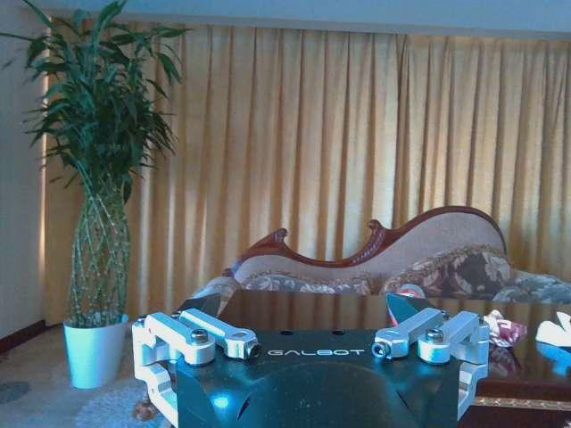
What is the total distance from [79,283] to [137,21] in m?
1.957

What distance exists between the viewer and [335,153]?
8.659 feet

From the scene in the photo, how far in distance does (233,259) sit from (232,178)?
60.9 centimetres

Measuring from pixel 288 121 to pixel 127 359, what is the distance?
6.404 ft

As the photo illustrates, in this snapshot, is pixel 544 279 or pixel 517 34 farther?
pixel 517 34

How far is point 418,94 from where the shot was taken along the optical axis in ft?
8.690

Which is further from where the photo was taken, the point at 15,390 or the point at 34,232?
the point at 34,232

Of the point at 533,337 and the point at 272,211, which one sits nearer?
the point at 533,337

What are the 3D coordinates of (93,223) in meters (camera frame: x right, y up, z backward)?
(-1.076, -0.033, -1.932)

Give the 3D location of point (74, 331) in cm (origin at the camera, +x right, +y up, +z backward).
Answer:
(-113.5, -60.8, -185.3)

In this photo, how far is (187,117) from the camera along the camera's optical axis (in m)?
2.631

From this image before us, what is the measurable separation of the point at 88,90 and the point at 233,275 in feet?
4.127

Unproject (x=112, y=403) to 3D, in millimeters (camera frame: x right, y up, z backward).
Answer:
(-886, -945, -1763)

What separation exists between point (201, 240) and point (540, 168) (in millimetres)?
2641

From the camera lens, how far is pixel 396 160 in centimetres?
262.1

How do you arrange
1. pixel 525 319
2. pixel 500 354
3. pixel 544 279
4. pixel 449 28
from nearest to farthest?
pixel 500 354 → pixel 525 319 → pixel 544 279 → pixel 449 28

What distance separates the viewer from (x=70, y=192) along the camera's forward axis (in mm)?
2611

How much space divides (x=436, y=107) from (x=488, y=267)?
54.45 inches

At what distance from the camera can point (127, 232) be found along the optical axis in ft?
6.726

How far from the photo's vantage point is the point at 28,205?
2.471 m

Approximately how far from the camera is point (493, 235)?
6.824ft

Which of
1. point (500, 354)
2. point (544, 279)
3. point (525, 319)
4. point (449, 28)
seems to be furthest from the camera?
point (449, 28)

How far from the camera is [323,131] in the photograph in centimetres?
263.5
